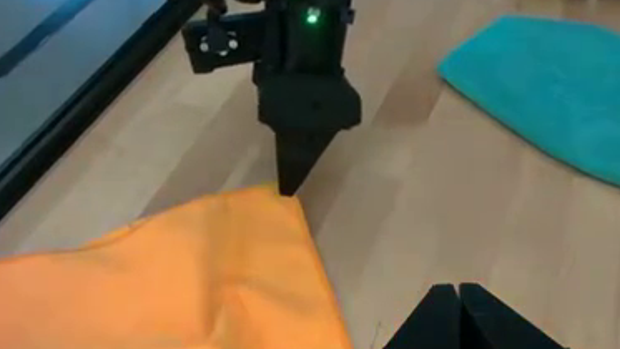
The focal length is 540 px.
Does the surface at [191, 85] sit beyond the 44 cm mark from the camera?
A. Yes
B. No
A.
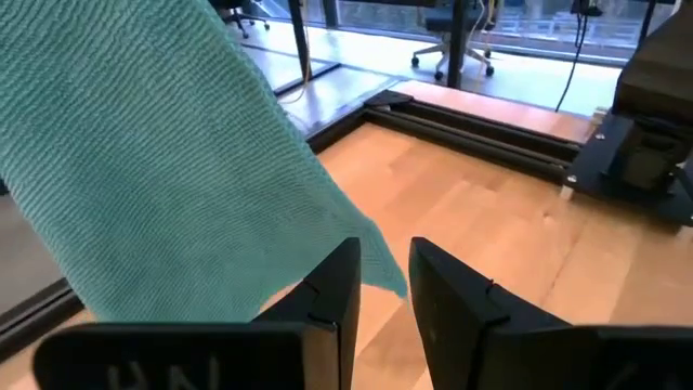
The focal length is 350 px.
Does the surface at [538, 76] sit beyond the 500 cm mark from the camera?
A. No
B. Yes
A.
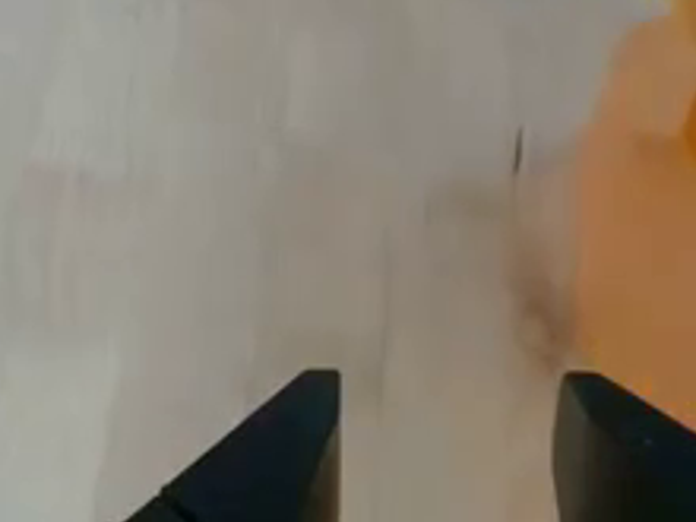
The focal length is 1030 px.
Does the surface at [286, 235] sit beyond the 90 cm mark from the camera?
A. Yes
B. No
B.
